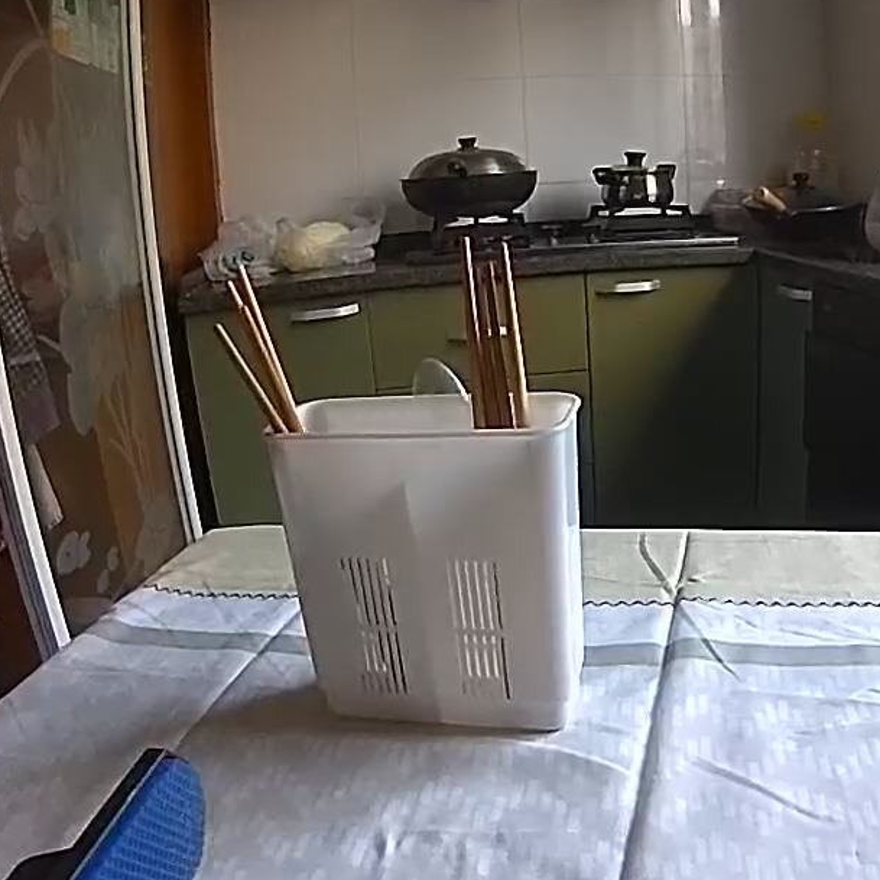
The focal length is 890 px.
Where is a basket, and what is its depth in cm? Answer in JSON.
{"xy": [435, 558], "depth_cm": 40.4}
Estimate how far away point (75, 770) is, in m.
0.410
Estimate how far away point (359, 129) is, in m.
2.166
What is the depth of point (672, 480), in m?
2.083
